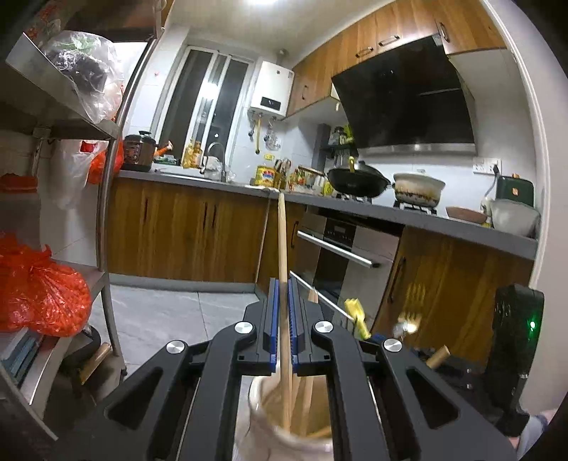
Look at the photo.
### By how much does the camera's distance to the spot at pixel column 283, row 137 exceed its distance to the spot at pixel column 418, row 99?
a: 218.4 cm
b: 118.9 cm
b: 118.9 cm

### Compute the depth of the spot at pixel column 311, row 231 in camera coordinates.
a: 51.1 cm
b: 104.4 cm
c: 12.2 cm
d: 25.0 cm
b: 104.4 cm

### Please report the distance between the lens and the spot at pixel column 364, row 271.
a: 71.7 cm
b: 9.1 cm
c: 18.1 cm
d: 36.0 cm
a: 71.7 cm

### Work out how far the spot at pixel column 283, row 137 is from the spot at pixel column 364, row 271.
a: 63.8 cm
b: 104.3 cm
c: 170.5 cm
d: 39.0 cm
c: 170.5 cm

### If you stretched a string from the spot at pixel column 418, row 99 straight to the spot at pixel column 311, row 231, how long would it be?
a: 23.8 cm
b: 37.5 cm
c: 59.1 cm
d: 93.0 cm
d: 93.0 cm

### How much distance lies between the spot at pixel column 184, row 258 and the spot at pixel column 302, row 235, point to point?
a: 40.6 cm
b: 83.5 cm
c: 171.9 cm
b: 83.5 cm

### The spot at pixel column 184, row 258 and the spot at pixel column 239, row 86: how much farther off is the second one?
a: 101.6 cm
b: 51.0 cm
b: 51.0 cm

